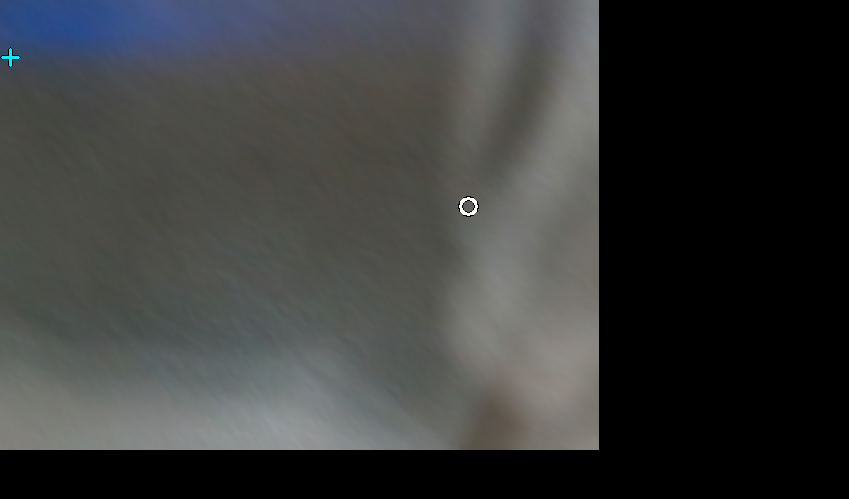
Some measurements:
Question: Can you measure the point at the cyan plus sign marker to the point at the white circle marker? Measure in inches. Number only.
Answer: 2.1

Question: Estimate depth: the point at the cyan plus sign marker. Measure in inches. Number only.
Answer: 3.1

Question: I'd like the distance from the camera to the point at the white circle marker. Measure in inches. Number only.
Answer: 3.5

